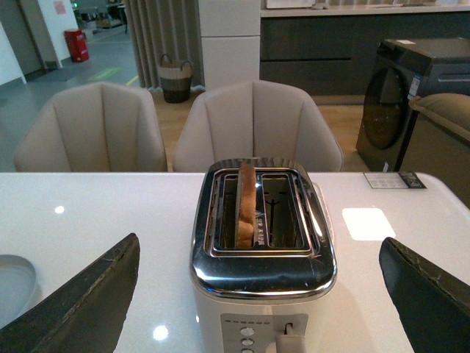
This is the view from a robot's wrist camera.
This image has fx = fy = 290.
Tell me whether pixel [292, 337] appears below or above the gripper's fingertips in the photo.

Pixel [292, 337] appears below the gripper's fingertips in the photo.

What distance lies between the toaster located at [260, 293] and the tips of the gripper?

Something like 179 millimeters.

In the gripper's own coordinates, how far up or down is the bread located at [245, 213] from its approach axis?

The gripper should go 125 millimeters down.

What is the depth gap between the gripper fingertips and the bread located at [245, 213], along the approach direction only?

187 millimeters from the fingertips.

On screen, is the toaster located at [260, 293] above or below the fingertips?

In the photo, the toaster located at [260, 293] is below the fingertips.

